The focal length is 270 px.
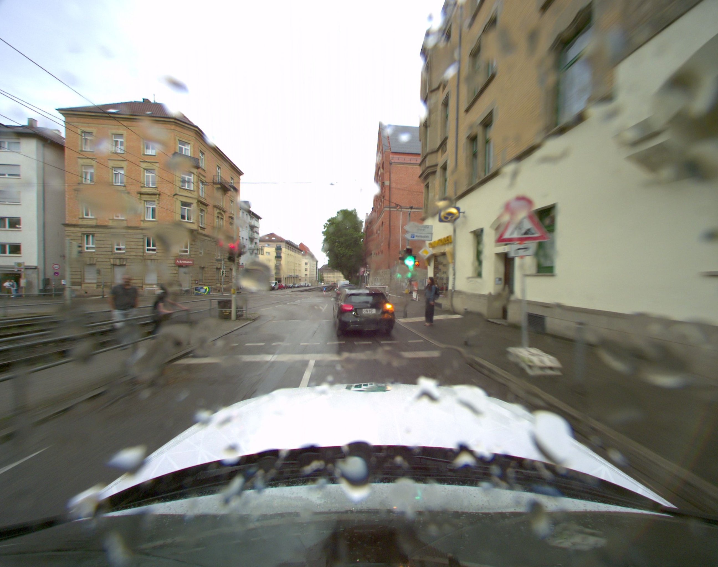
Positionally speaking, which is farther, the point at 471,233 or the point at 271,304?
the point at 271,304

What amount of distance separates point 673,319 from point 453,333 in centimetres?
424

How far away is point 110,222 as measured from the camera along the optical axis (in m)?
29.6

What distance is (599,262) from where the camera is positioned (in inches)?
214

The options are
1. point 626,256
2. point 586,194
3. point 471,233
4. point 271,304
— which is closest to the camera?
point 626,256

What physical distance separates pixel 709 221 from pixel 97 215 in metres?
43.3

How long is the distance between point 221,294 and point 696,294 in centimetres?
3830

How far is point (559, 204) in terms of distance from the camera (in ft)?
21.2

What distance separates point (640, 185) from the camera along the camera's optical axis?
4.68m

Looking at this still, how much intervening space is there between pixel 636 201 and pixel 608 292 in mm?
1686

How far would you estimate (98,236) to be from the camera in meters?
29.6

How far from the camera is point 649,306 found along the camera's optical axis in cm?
455

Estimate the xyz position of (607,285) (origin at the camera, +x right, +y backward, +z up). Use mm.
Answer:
(4767, -5257, -66)

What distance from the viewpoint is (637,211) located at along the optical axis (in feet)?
15.5

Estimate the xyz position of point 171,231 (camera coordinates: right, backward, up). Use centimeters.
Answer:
(-2166, -3020, 556)

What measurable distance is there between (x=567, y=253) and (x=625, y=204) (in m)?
1.50

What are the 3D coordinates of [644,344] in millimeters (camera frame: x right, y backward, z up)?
(4703, -4502, -1031)

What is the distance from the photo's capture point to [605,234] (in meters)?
5.31

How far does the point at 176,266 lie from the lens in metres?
30.6

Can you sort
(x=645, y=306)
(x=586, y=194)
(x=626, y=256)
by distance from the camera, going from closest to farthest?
1. (x=645, y=306)
2. (x=626, y=256)
3. (x=586, y=194)

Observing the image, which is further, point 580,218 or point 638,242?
point 580,218

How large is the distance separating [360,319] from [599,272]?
5483mm

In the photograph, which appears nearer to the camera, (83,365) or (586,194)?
(83,365)
